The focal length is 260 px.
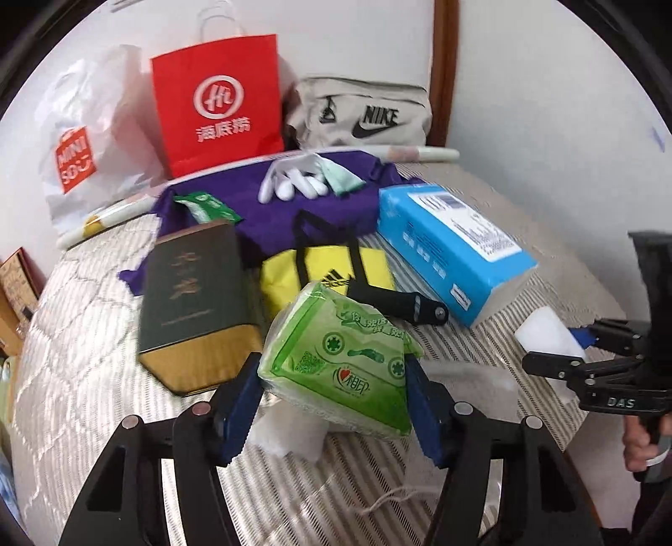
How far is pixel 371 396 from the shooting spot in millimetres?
96

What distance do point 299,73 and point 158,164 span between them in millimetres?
367

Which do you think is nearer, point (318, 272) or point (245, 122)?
point (318, 272)

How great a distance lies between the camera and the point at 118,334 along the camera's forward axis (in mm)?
187

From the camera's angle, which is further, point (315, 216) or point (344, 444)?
point (315, 216)

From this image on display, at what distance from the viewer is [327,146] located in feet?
1.458

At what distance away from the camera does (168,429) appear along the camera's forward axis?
0.210ft

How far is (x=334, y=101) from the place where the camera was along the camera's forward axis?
40.7cm

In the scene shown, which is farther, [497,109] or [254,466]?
[497,109]

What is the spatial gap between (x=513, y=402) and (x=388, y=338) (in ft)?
0.481

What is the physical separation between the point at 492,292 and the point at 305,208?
0.242 meters

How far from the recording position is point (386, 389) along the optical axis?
0.324 ft

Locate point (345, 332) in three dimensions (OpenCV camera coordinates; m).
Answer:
(0.005, 0.017, 0.106)

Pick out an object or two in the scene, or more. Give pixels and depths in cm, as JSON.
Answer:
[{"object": "white wad", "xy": [294, 432], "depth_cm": 14.7}, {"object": "green tissue pack", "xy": [342, 361], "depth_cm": 10.0}]

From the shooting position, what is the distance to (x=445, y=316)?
20.8 centimetres

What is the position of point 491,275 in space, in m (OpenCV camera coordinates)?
(0.119, -0.012, 0.166)

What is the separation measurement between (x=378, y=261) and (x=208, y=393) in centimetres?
17.1

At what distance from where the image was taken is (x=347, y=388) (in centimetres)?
9.5
